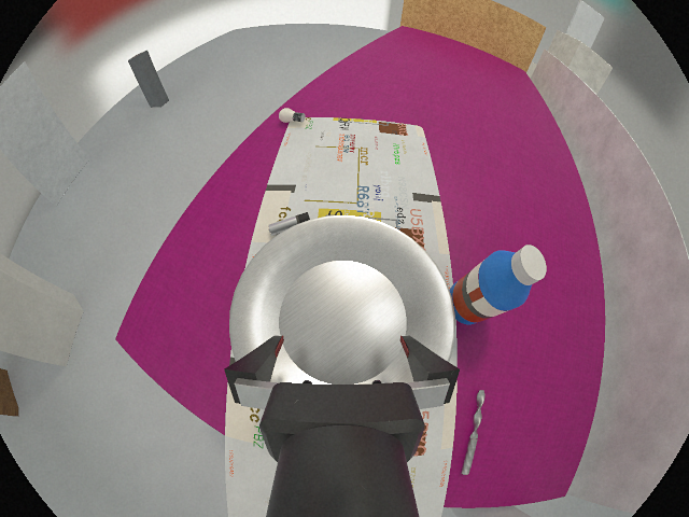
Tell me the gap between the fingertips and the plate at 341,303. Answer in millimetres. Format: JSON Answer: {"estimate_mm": 77}
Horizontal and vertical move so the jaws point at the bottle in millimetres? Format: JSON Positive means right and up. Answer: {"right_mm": 128, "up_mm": 39}
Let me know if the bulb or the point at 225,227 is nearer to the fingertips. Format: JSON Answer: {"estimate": "point at 225,227"}
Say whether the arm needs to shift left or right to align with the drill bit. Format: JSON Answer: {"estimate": "right"}
